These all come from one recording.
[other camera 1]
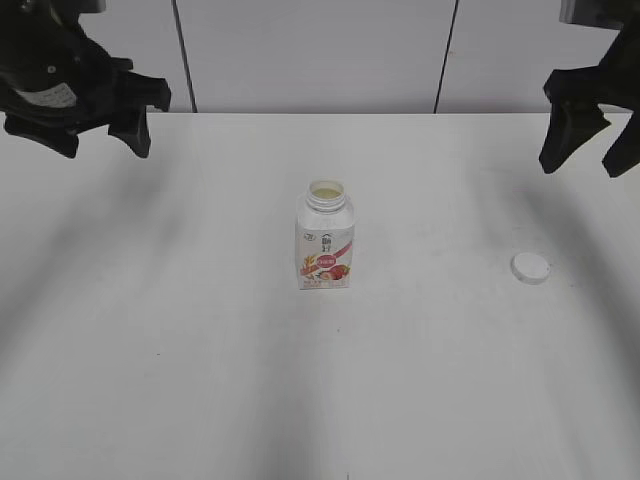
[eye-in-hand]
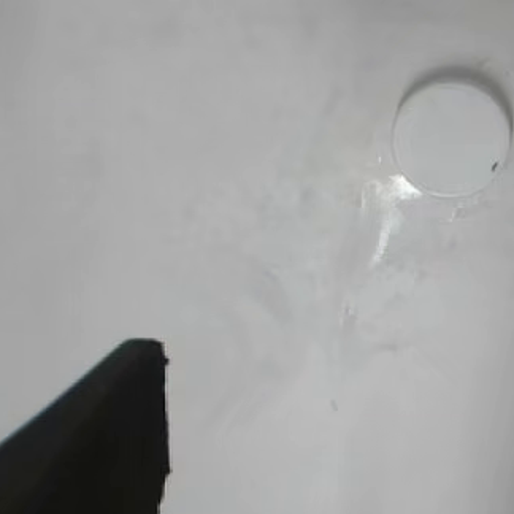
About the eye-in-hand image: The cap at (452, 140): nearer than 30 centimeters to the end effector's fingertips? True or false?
True
